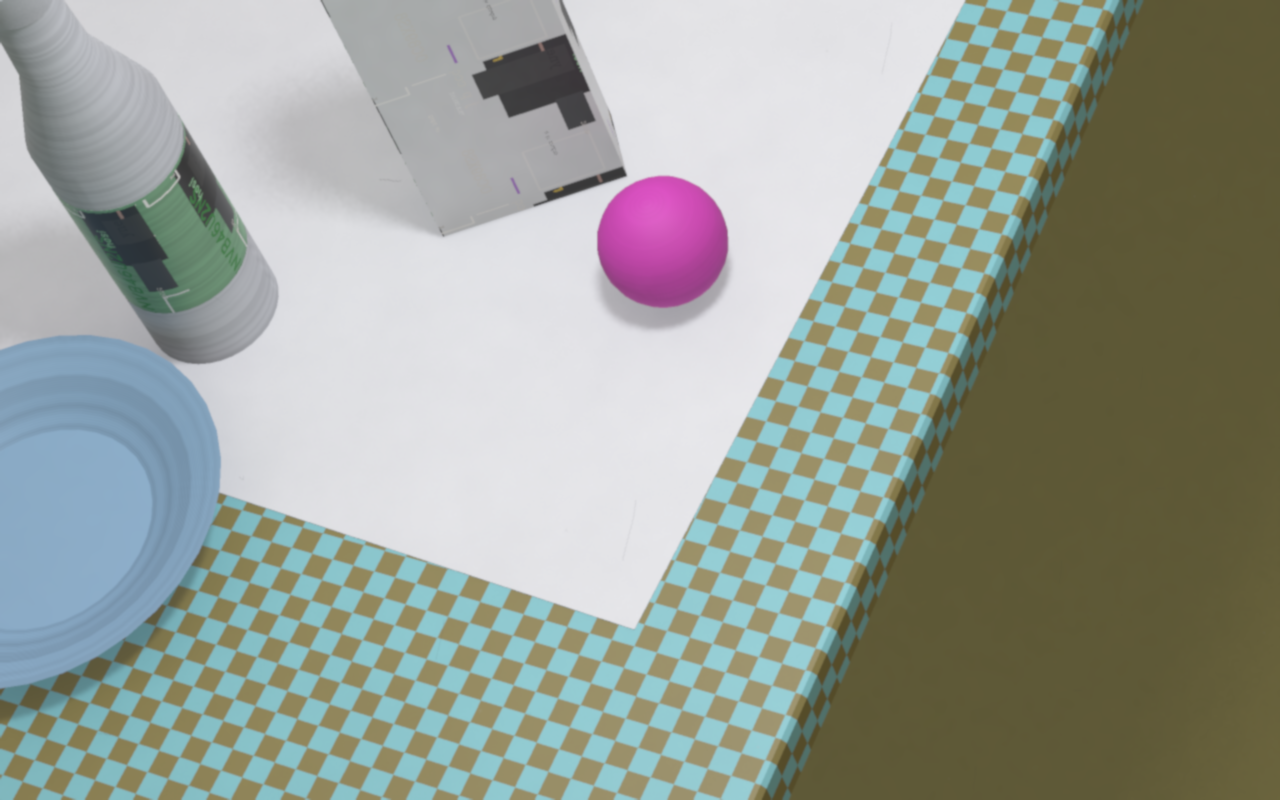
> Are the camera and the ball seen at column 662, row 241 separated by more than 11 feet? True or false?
false
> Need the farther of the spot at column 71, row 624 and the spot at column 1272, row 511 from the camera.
The spot at column 1272, row 511 is further away.
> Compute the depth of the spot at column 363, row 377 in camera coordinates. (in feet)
I'd say 4.6 feet.
